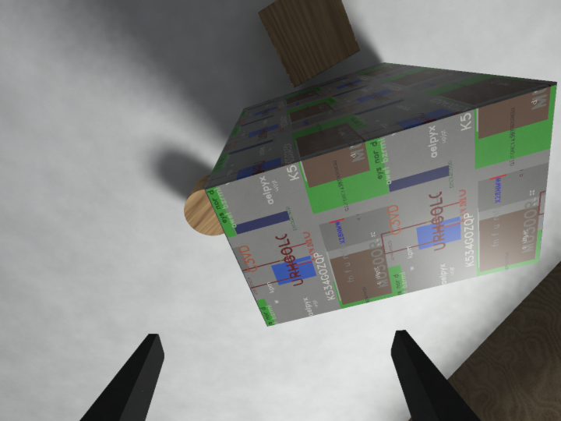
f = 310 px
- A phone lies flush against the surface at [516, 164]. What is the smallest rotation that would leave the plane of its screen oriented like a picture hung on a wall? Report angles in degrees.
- Approx. 90°
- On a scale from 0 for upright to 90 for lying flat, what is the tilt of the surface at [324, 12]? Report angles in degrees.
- Approx. 90°
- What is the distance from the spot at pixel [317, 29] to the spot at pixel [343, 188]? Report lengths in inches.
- Approx. 7.3in
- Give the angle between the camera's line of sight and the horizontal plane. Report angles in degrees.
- Approx. 63°
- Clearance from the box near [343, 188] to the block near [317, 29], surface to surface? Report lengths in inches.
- Approx. 0.3in
